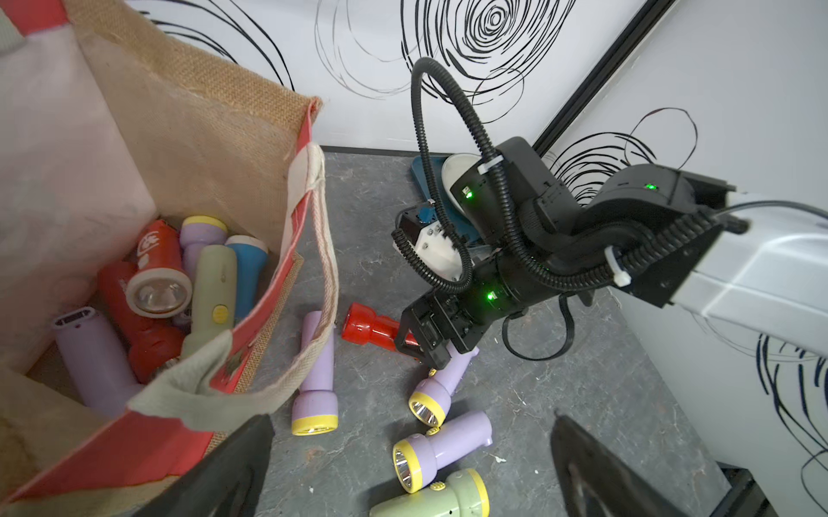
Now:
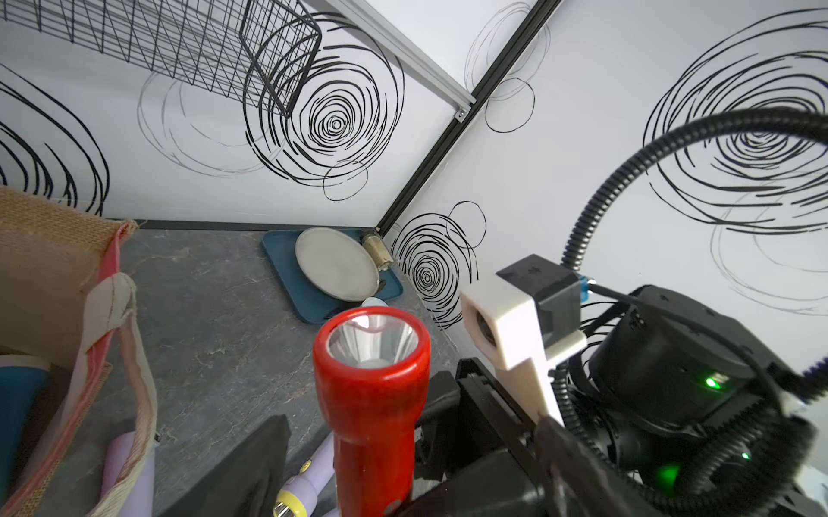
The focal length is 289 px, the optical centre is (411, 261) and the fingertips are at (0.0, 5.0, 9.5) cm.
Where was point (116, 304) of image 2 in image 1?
[311, 169]
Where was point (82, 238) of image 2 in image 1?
[284, 116]
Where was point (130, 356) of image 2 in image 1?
[319, 226]
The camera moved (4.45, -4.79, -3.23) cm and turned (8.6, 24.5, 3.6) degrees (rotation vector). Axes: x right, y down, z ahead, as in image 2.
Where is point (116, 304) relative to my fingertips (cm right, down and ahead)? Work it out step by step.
Match in image 1: (311, 169)
Lens distortion: small, but non-square pixels can throw off triangulation
Depth ≈ 18.0 cm
Right of the camera ≈ -18.4 cm
Down from the camera ≈ 2.5 cm
Offset = (right, down, depth) - fingertips = (-18.4, 2.5, 18.0) - (0.0, 5.0, 9.5) = (-18.4, -2.5, 8.5) cm
Between the fingers? no
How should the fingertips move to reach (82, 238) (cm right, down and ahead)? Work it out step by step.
Match in image 1: (284, 116)
Lens distortion: small, but non-square pixels can throw off triangulation
Depth ≈ 20.0 cm
Right of the camera = (x - centre x) × depth / focal length = (82 - 411) × 20.0 / 289 = -22.8 cm
Down from the camera = (y - centre y) × depth / focal length = (238 - 261) × 20.0 / 289 = -1.6 cm
Offset = (right, down, depth) - fingertips = (-22.8, -1.6, 20.0) - (0.0, 5.0, 9.5) = (-22.8, -6.6, 10.5) cm
Between the fingers? no
